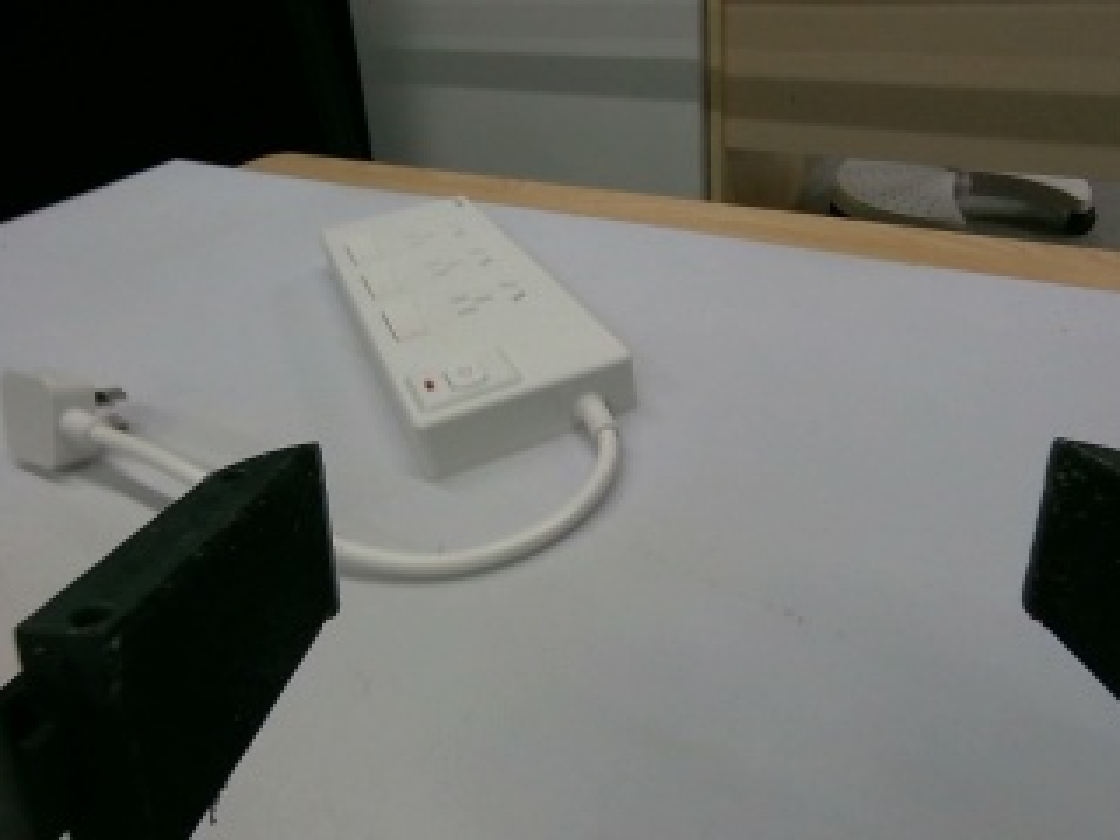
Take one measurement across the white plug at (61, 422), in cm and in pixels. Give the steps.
True span ~ 3.4 cm
Endpoints: (61, 376), (61, 467)
Span in pixels = 467 - 376 = 91 px
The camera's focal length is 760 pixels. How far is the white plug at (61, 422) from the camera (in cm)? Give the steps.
Depth = focal length * true span / span in pixels = 760 * 3.4 / 91 = 28.4 cm
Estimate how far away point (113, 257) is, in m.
0.481
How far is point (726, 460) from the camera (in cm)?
27.1
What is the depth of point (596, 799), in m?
0.176
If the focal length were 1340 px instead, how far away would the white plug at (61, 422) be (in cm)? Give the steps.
Depth = focal length * true span / span in pixels = 1340 * 3.4 / 91 = 50.1 cm
